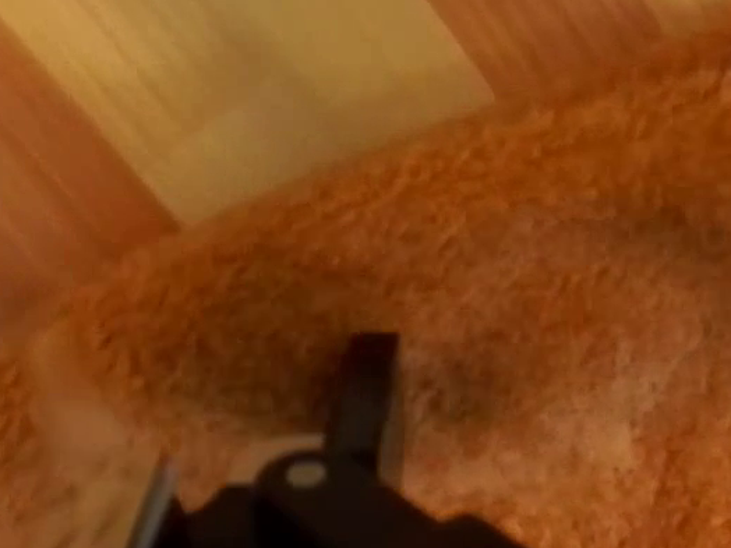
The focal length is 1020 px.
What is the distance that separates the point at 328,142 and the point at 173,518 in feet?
0.297

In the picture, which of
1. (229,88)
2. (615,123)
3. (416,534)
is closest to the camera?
(416,534)

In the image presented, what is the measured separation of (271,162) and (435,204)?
0.037 meters

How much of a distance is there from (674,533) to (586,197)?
64 mm

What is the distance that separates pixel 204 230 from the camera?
6.79 inches

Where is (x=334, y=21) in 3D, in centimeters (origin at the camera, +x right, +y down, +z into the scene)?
(-0.5, -4.4, 18.0)

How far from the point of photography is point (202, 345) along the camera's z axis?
0.553 feet

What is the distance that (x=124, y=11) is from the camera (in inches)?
7.13

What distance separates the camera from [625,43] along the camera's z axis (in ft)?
0.581

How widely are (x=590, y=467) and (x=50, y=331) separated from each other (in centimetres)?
9.2

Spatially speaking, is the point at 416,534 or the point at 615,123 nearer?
the point at 416,534

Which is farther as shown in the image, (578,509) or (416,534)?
(578,509)

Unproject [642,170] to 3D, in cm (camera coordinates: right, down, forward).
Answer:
(4.5, -1.7, 16.3)

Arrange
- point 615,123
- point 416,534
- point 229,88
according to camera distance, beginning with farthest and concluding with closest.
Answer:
point 229,88
point 615,123
point 416,534

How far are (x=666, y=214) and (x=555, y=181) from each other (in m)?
0.019

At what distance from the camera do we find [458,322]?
6.63 inches

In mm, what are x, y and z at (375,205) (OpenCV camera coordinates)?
(2, -11, 166)

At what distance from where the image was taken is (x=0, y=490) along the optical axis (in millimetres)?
169

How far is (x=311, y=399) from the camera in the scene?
17.0 centimetres

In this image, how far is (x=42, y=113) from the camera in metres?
0.188

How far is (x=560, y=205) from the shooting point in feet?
0.541

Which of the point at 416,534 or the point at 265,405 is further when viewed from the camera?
the point at 265,405

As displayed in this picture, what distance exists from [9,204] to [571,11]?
10.6 centimetres
